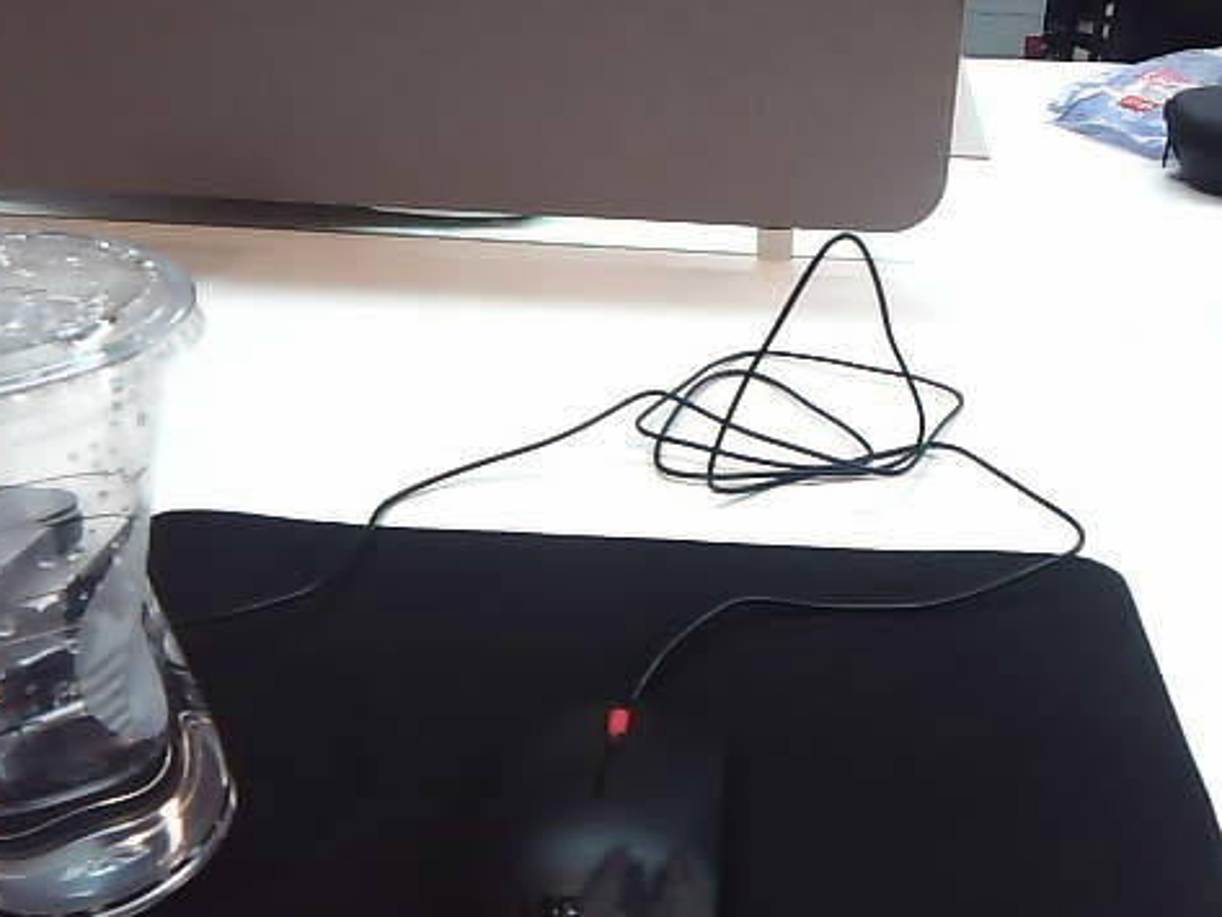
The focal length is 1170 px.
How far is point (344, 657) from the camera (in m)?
0.366
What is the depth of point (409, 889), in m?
0.287
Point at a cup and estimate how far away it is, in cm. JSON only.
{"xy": [86, 783], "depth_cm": 26.3}
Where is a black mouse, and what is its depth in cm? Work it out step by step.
Pixel: (608, 776)
Endpoints: (476, 826), (719, 826)
Span in the image = 719 - 476 = 243 px
Physical span ~ 5.7 cm
Distance from the camera = focal length * physical span / span in the image = 1170 * 5.7 / 243 = 27.4 cm
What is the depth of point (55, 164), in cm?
74.8
